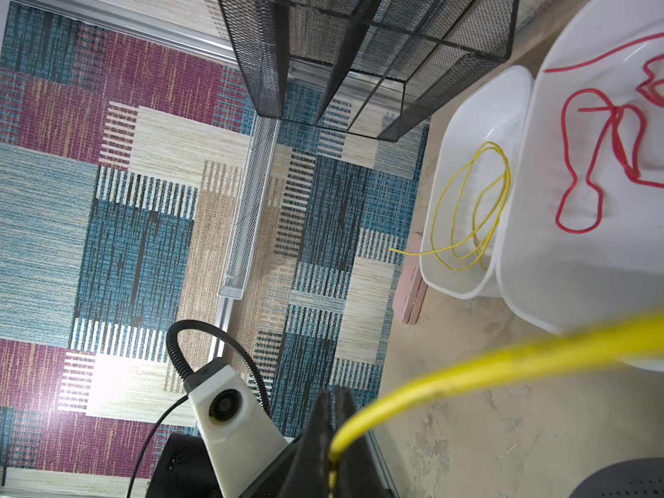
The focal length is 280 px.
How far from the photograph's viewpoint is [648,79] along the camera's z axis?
0.22m

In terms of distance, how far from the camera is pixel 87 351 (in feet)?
2.12

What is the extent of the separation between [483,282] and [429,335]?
0.23 metres

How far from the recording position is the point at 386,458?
1.846 feet

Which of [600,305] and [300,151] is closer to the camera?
[600,305]

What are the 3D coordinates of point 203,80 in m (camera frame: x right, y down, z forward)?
(-0.295, -0.364, 0.643)

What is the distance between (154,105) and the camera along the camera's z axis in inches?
24.85

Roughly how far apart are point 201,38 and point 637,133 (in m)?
0.74

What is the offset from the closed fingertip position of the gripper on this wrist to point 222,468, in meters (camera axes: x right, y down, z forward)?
(-0.070, 0.083, 0.088)

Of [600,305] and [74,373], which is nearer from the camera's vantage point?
[600,305]

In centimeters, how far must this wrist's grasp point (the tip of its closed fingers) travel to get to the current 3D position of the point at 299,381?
69.0

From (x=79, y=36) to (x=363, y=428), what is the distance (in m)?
0.90

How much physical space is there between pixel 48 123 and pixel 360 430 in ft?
2.85

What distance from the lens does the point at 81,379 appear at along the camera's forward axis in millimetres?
648

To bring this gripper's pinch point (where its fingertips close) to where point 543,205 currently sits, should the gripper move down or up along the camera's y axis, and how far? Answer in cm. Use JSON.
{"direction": "up", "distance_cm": 8.8}

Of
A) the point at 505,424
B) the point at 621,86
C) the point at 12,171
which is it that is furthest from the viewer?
the point at 12,171

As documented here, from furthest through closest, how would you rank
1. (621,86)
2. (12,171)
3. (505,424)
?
(12,171)
(505,424)
(621,86)

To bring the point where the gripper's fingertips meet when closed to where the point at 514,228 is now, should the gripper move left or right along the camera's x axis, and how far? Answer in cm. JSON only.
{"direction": "right", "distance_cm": 17.4}

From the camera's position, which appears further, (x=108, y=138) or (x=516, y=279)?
(x=108, y=138)

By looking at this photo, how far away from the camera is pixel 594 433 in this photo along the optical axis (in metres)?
0.22

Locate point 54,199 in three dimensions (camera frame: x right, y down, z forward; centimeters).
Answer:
(-61.0, -10.2, 61.5)

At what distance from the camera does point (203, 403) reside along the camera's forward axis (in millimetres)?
180

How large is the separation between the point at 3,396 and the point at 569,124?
3.603ft

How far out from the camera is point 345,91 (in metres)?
0.67

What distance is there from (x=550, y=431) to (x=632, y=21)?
12.76 inches

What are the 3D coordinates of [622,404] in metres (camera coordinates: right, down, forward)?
(0.217, 0.109, 0.209)

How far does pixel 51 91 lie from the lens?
1.969ft
